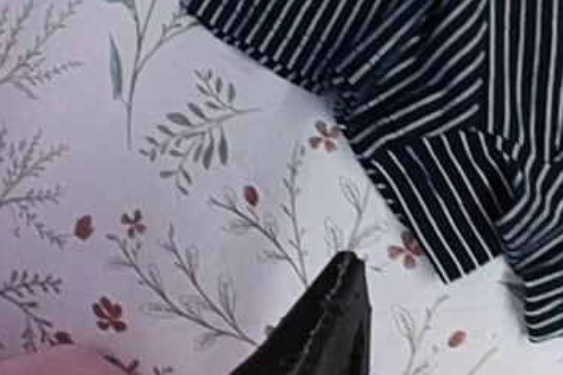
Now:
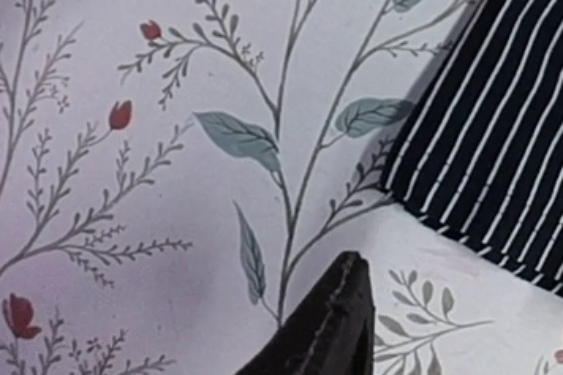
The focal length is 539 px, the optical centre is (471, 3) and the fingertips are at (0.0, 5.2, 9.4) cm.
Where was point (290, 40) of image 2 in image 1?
out of view
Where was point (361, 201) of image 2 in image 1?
[180, 24]
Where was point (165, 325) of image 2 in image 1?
[64, 120]
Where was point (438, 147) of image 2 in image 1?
out of view
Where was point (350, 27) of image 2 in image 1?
out of view
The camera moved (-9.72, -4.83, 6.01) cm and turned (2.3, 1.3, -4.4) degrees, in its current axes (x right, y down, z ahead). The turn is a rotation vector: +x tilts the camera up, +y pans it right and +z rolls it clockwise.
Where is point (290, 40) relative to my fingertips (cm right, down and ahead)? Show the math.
In image 1: out of view, so can't triangulate
Estimated depth: about 15.3 cm
Right of the camera: about -5.4 cm
Down from the camera: about 1.1 cm
From the fingertips = (right, down, depth) - fingertips = (-5.4, 1.1, 15.3) - (0.0, 5.2, 9.4) = (-5.4, -4.1, 5.9) cm
Is that point where the fingertips would close? no
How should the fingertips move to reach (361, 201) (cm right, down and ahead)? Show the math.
In image 1: (180, 24)
Lens distortion: too large to triangulate
Estimated depth: about 14.2 cm
Right of the camera: about -3.1 cm
Down from the camera: about 5.5 cm
From the fingertips = (right, down, depth) - fingertips = (-3.1, 5.5, 14.2) - (0.0, 5.2, 9.4) = (-3.1, 0.3, 4.8) cm
Is that point where the fingertips would close? no
